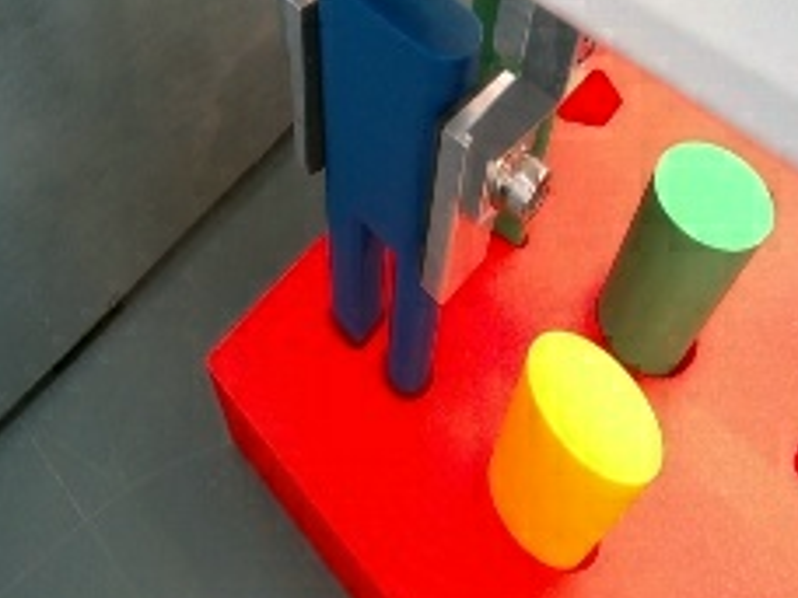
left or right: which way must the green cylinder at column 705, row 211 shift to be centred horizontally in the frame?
Left.

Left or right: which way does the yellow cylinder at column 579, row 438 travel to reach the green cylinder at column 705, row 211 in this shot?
Right.

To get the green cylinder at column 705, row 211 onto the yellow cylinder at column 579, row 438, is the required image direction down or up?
Down.

